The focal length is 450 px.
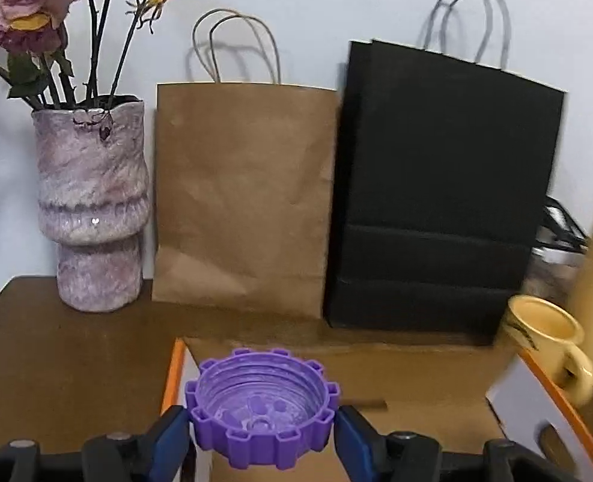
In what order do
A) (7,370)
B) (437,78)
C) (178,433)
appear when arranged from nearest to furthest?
(178,433) < (7,370) < (437,78)

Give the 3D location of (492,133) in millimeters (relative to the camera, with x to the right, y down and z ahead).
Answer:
(219, -126, 461)

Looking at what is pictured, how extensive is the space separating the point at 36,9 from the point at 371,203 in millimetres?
377

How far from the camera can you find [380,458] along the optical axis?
10.0 centimetres

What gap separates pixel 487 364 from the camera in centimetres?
40.3

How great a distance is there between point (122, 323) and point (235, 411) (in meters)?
0.385

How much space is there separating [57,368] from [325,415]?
1.210 ft

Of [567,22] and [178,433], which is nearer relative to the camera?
[178,433]

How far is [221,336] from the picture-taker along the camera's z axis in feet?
1.592

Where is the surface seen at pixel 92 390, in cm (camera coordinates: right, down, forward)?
(-19.2, 13.8, 37.5)

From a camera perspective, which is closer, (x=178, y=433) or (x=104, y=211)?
(x=178, y=433)

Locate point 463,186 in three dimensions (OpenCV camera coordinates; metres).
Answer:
(0.188, -0.065, 0.481)

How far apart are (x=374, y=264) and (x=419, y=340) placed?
113 millimetres

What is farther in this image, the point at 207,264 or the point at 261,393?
the point at 207,264

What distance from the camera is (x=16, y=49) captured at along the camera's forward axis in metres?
0.304

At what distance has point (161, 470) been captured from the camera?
96mm

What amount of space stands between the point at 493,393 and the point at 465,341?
122 millimetres

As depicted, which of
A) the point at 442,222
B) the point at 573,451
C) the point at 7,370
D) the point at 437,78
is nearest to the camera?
the point at 573,451

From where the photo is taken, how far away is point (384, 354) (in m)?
0.381

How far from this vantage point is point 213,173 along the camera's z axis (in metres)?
0.503

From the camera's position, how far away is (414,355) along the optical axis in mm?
385

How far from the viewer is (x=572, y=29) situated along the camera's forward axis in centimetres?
52.1

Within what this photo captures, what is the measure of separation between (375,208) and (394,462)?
0.401 metres
